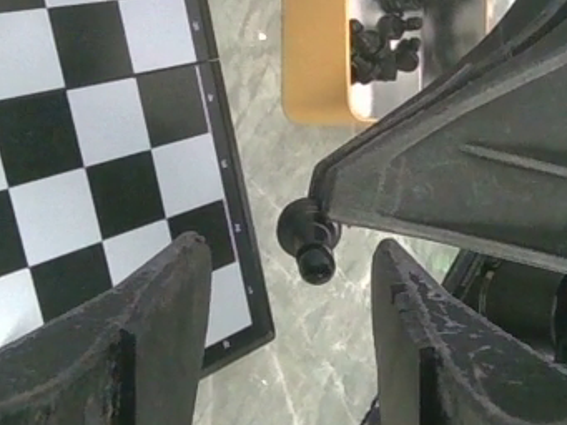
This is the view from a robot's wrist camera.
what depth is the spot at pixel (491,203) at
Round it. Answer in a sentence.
The distance from the camera to the spot at pixel (491,203) is 7 inches.
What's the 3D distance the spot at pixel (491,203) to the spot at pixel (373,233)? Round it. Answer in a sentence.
The real-world distance between the spot at pixel (491,203) and the spot at pixel (373,233) is approximately 10 inches.
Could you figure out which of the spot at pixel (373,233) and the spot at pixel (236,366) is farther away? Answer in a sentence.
Ranking the spot at pixel (373,233) and the spot at pixel (236,366) by depth, the farther comes out as the spot at pixel (373,233).
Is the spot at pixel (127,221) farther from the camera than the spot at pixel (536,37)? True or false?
true
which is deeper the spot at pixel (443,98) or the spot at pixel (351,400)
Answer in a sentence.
Comparing how far the spot at pixel (443,98) and the spot at pixel (351,400) are from the camera, the farther is the spot at pixel (351,400).
